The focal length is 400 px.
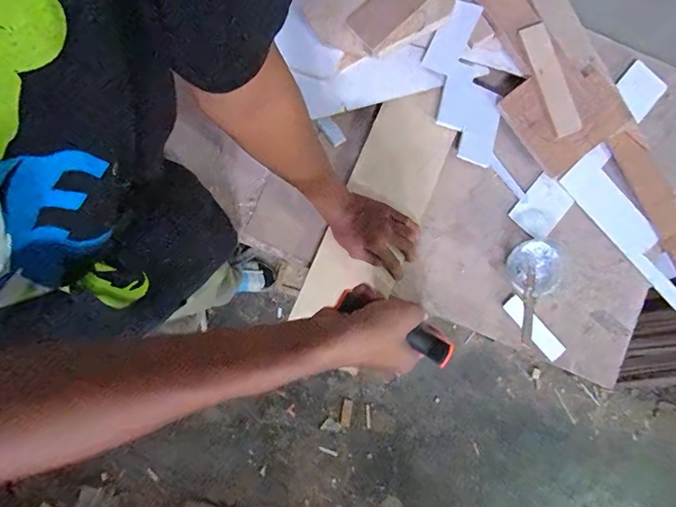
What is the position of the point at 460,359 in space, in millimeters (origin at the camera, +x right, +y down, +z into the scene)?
(437, 378, 1378)

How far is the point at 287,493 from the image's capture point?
1339 mm

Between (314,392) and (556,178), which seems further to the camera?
(314,392)

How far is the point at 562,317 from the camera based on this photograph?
0.61m

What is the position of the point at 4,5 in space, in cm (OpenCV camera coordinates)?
(-13.2, -9.9, 16.9)

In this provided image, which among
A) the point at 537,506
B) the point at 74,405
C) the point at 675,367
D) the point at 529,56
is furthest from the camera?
the point at 537,506

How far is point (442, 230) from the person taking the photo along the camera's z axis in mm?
631

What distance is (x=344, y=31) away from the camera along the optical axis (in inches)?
24.16

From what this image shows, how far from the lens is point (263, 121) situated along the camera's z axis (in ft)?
1.18

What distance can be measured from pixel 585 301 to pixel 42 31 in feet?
2.30

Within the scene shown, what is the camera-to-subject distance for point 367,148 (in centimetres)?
64.9

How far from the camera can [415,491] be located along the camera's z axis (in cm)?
131.4

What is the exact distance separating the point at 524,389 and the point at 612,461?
1.256 feet

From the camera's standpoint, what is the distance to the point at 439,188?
2.083 ft

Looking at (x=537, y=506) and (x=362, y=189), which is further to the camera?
(x=537, y=506)

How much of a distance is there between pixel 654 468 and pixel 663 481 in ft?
0.15

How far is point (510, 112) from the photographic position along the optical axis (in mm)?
610

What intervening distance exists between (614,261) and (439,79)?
41.1 cm

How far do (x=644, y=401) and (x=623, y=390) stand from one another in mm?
81

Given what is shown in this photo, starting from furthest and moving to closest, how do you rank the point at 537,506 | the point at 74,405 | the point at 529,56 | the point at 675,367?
the point at 537,506
the point at 675,367
the point at 529,56
the point at 74,405

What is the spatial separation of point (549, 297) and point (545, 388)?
3.051 feet

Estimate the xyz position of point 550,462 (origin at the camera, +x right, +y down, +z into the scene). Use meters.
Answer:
(0.735, 0.718, 1.306)

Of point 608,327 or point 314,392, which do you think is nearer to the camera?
point 608,327
